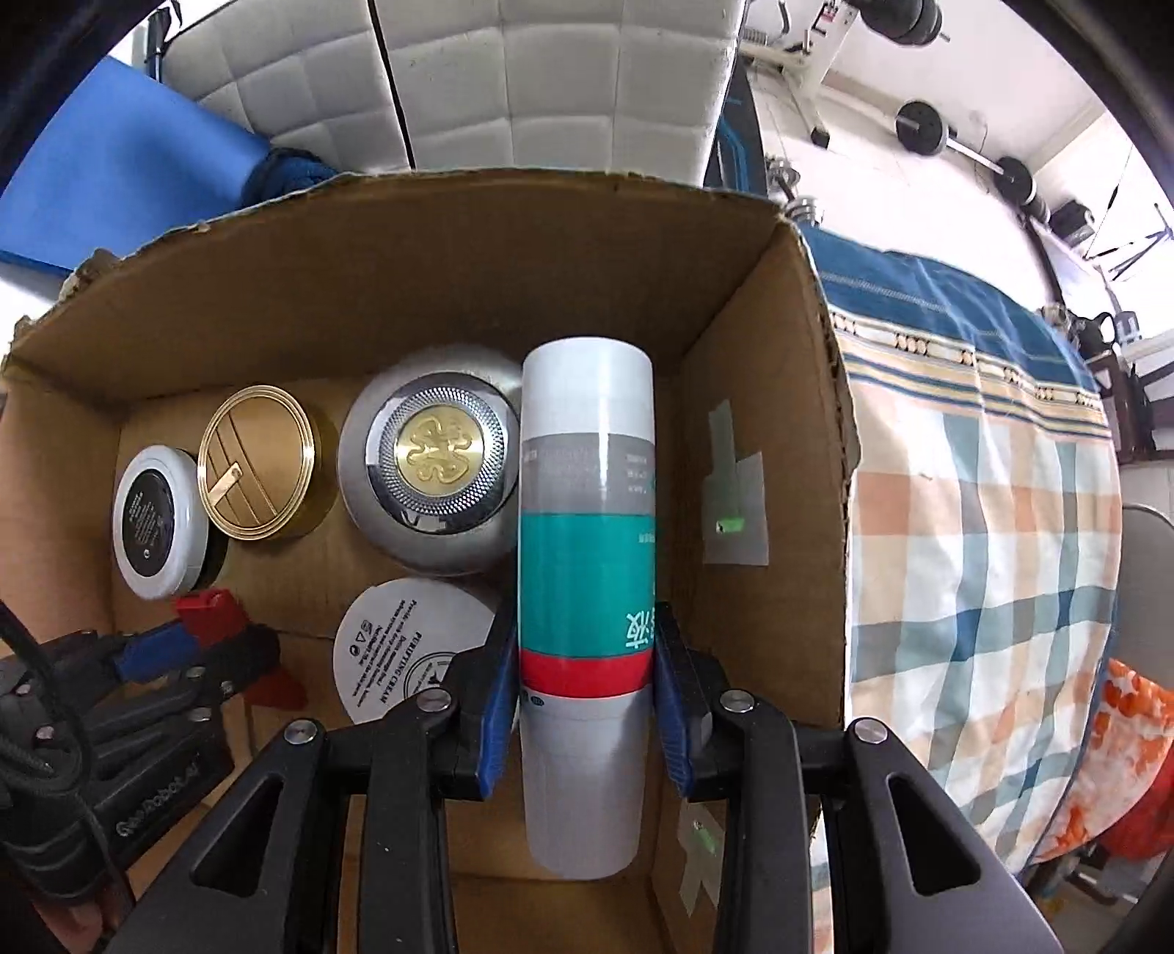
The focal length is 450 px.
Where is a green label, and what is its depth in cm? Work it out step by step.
Position in the image: (585, 568)
Edge pixels: (584, 657), (587, 514)
Span in pixels = sqrt((587 - 584)^2 + (657 - 514)^2) = 143 px
Real span ≈ 3.1 cm
Depth = focal length * real span / span in pixels = 450 * 3.1 / 143 = 9.8 cm
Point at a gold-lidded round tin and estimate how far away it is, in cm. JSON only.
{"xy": [266, 455], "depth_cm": 13.9}
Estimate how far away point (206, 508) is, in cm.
13.4
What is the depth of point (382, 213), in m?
0.079
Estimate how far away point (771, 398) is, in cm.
9.8
